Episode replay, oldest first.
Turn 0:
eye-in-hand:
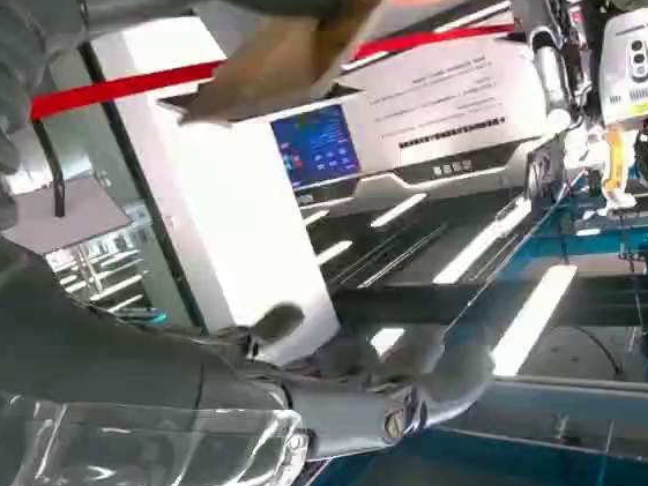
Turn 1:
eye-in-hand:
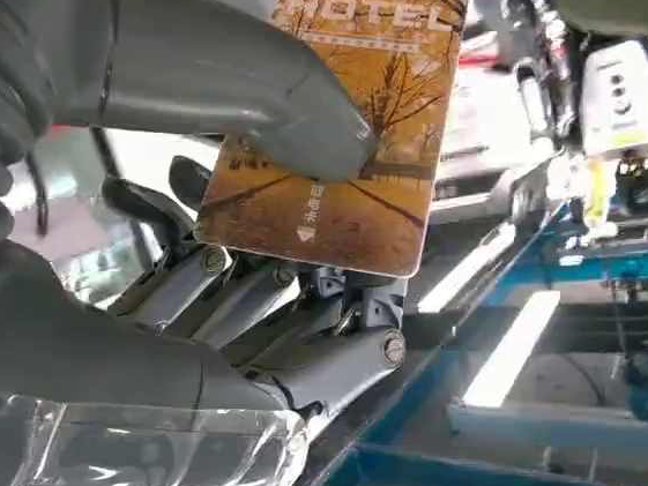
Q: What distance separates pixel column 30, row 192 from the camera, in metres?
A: 1.36 m
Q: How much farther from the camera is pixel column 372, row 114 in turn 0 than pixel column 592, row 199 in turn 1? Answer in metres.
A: 5.71 m
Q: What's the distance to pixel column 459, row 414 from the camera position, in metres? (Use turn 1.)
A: 2.48 m
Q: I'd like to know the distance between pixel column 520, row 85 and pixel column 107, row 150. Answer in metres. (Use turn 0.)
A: 4.82 m
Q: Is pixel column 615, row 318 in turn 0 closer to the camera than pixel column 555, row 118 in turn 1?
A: no
